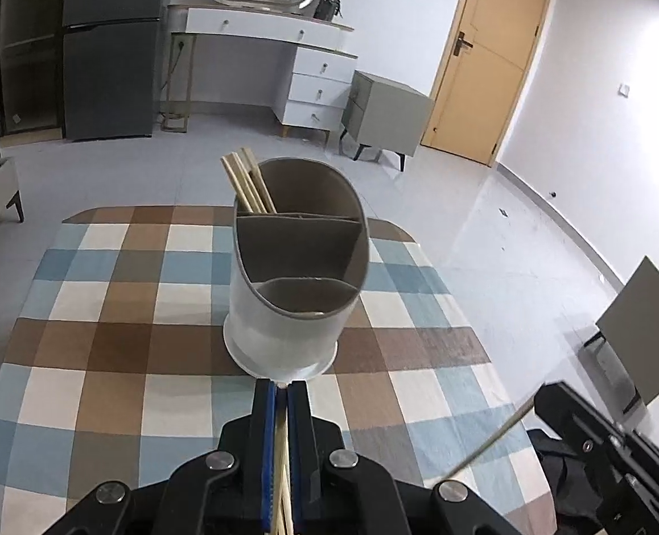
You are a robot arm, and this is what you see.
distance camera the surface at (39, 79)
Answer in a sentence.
Measured from the camera, the surface at (39, 79) is 1.16 metres away.
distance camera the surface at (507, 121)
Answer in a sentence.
Measured from the camera, the surface at (507, 121) is 2.74 metres away.
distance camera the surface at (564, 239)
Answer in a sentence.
Measured from the camera, the surface at (564, 239) is 2.20 metres away.
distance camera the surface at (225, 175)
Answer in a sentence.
Measured from the camera, the surface at (225, 175) is 1.39 metres away.
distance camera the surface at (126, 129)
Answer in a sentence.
Measured from the camera, the surface at (126, 129) is 1.50 metres away.
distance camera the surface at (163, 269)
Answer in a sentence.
Measured from the camera, the surface at (163, 269) is 0.40 metres away.
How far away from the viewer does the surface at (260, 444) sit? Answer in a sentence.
In camera coordinates, the surface at (260, 444) has a depth of 0.08 metres.
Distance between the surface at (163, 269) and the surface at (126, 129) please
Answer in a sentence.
The distance from the surface at (163, 269) to the surface at (126, 129) is 1.56 metres.
